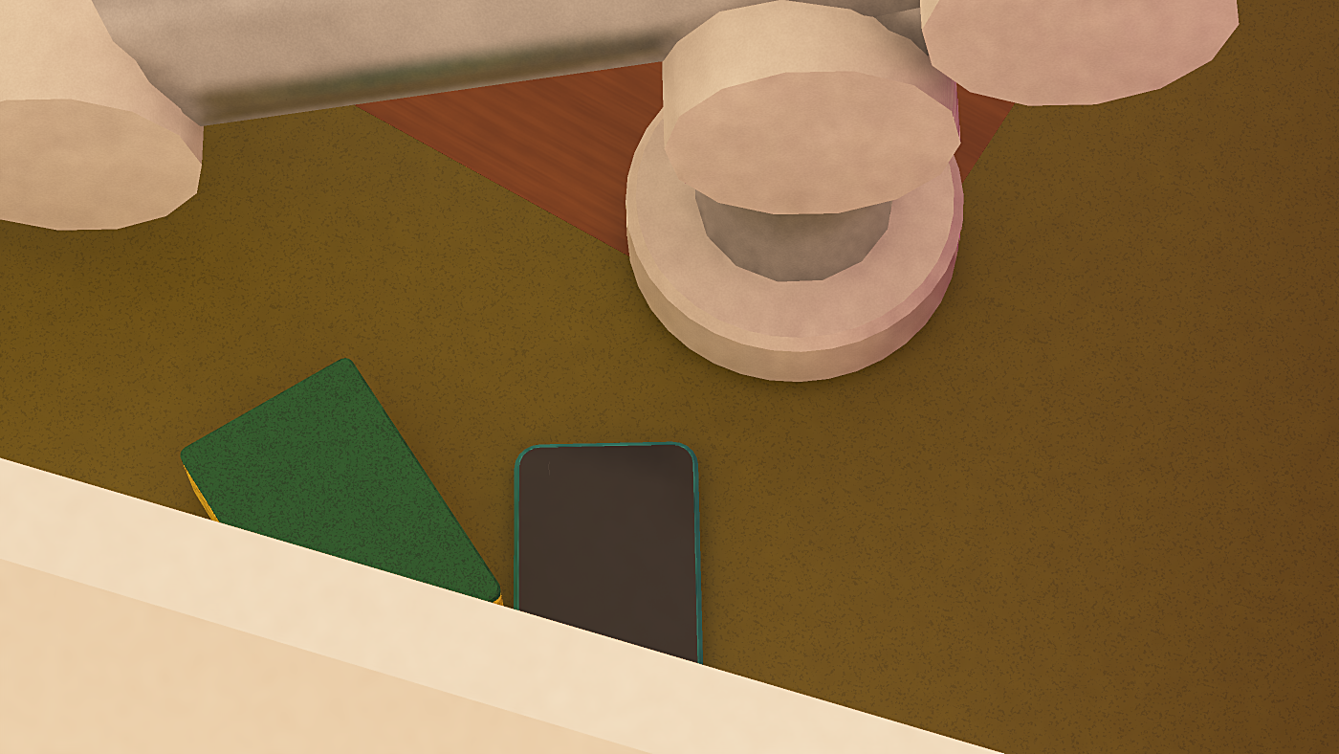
A string stretched from the spot at (x=422, y=498) to the spot at (x=85, y=184) would measure 16.8 centimetres.
Measured from the camera, the farther of the spot at (x=167, y=537) and the spot at (x=545, y=571) is the spot at (x=545, y=571).
The vector from the spot at (x=66, y=455) to the spot at (x=658, y=93) has a length of 27.6 centimetres.
The spot at (x=85, y=184) lies at roughly 108.8 centimetres from the camera.
Measured in 3D, the distance from the spot at (x=545, y=571) to the spot at (x=167, y=537) is 52.3 centimetres.
From the viewpoint of this photo, the spot at (x=658, y=93) is 120.3 centimetres away.
